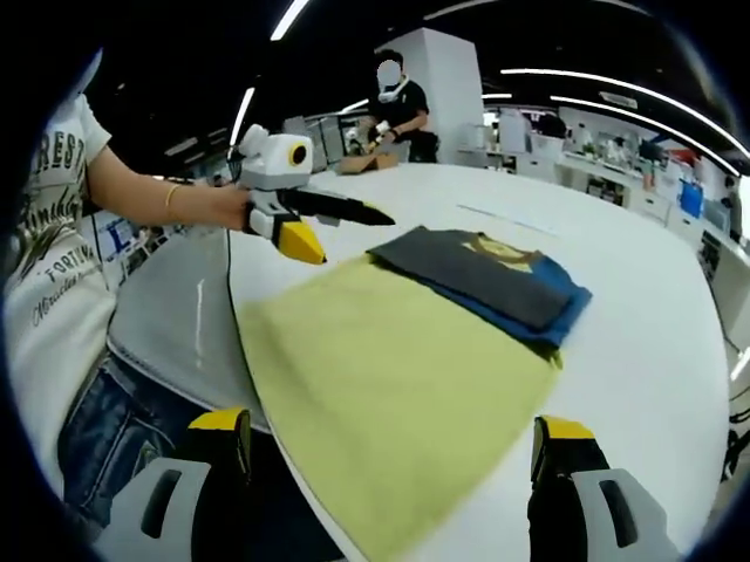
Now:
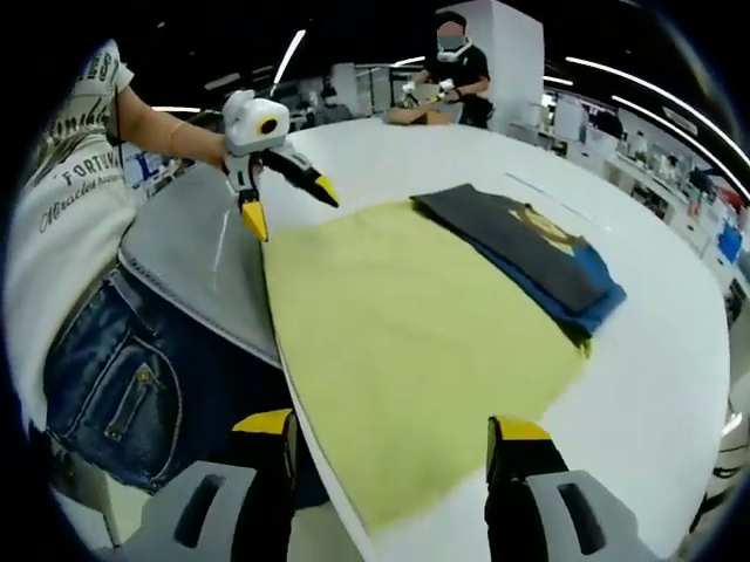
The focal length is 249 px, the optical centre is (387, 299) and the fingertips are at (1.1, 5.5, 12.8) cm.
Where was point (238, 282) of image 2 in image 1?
[219, 356]
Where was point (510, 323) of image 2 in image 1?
[476, 355]
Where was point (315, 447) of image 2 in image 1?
[314, 500]
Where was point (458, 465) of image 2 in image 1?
[449, 493]
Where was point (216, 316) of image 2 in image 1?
[203, 393]
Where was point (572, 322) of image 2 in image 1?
[538, 339]
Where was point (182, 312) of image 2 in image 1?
[172, 392]
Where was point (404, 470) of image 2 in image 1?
[398, 506]
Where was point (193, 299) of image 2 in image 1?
[181, 379]
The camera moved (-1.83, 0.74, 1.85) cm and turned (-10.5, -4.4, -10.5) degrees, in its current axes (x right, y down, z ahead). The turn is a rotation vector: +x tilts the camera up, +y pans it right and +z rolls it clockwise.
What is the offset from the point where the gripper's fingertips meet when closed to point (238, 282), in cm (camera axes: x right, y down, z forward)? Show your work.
Same point in image 1: (219, 356)
Lens distortion: too large to triangulate
Depth ≈ 24.6 cm
Right of the camera ≈ -16.9 cm
Down from the camera ≈ -2.0 cm
From the fingertips = (right, down, depth) − fingertips = (-16.9, -2.0, 24.6) − (1.1, 5.5, 12.8) = (-18.0, -7.5, 11.8) cm
If I closed now, would that point be between the fingertips? no
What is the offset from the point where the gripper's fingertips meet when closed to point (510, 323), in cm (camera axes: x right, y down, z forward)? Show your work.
Same point in image 1: (476, 355)
Lens distortion: too large to triangulate
Depth ≈ 21.7 cm
Right of the camera ≈ 11.7 cm
Down from the camera ≈ 2.3 cm
From the fingertips = (right, down, depth) − fingertips = (11.7, 2.3, 21.7) − (1.1, 5.5, 12.8) = (10.6, -3.2, 8.9) cm
If I closed now, would that point be between the fingertips? no
